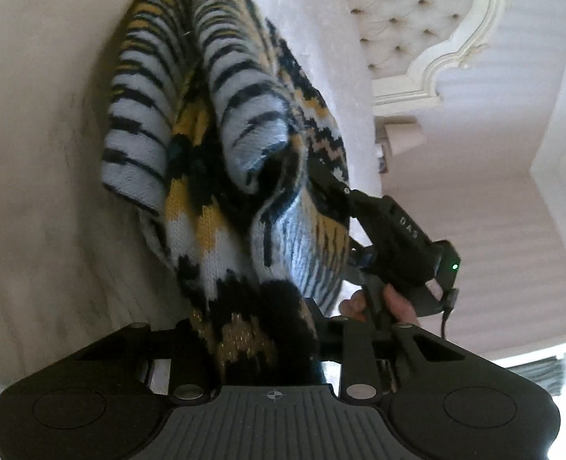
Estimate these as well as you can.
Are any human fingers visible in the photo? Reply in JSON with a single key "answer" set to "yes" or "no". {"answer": "yes"}
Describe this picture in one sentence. A black gripper is at a patterned knitted garment over a pale bed, with a second black gripper device beside it and a tufted headboard in the background.
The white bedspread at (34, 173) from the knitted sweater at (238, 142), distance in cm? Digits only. 6.6
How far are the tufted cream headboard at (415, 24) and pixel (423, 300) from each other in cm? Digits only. 123.1
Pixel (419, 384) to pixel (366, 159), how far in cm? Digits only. 87.9
